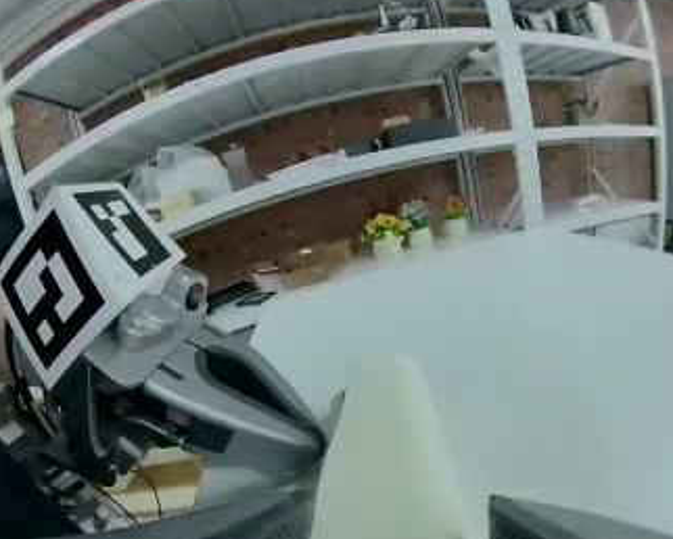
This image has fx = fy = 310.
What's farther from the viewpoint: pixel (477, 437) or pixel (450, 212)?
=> I'd go with pixel (450, 212).
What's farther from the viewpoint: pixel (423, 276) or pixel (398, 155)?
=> I'd go with pixel (398, 155).
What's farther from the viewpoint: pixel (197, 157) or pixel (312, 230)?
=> I'd go with pixel (312, 230).
